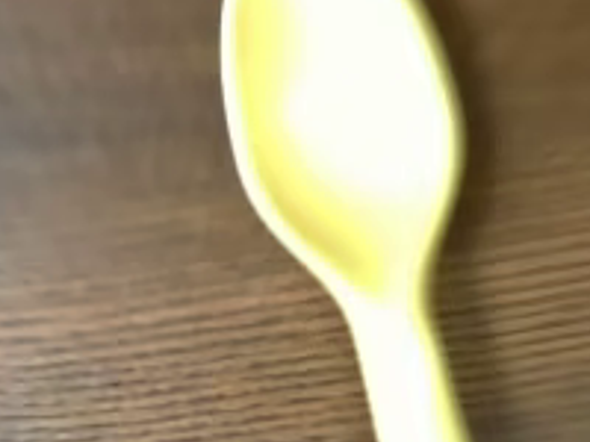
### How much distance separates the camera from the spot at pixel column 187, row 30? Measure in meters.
Approximately 0.156 metres.

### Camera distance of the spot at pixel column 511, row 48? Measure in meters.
Approximately 0.150 metres.

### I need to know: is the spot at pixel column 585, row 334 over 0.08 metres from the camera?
Yep.

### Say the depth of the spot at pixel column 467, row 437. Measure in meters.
Approximately 0.153 metres.

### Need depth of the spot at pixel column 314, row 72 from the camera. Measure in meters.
Approximately 0.145 metres.

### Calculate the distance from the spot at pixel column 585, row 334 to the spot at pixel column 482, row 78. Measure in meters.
Approximately 0.045 metres.

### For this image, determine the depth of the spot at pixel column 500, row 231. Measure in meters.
Approximately 0.151 metres.

